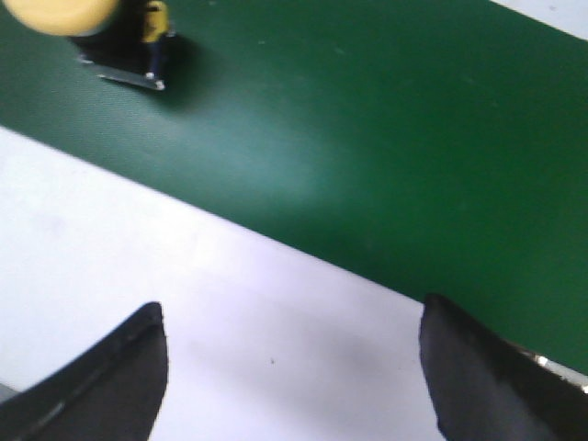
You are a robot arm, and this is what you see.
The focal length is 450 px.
Of point (84, 414) and point (348, 121), which lies nearer to the camera?
Answer: Point (84, 414)
What's the camera depth reading for point (209, 139)? Round it.
Answer: ~0.22 m
Less than 0.19 m between the lens and point (268, 351)?
Answer: No
How much distance separates the camera from point (549, 300)? Round it.
Answer: ~0.22 m
